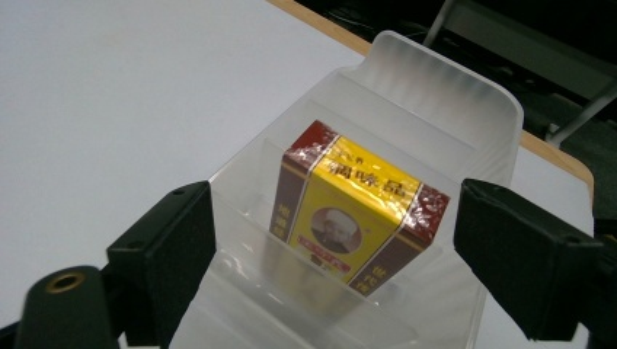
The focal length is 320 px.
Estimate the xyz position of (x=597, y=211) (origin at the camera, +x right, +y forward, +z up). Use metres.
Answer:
(1.241, 1.347, -0.161)

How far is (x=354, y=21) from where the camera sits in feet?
6.125

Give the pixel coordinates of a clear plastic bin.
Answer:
(437,80)

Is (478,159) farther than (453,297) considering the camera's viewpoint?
Yes

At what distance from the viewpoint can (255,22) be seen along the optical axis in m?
0.390

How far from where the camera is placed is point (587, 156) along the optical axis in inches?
62.31

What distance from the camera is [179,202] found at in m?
0.080

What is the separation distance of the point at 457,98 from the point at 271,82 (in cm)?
18.1

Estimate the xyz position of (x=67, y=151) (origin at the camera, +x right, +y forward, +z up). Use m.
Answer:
(-0.181, 0.237, 0.017)

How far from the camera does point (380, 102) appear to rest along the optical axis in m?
0.257

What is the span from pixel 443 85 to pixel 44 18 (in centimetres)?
38.9

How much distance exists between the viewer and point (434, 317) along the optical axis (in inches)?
6.34

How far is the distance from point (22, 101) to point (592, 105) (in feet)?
6.169

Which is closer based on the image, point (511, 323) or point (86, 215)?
point (86, 215)

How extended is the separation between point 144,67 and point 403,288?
30.3 cm

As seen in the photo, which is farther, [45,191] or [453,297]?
[45,191]

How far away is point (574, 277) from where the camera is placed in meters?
0.063

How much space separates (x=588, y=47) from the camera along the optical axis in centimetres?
146.3
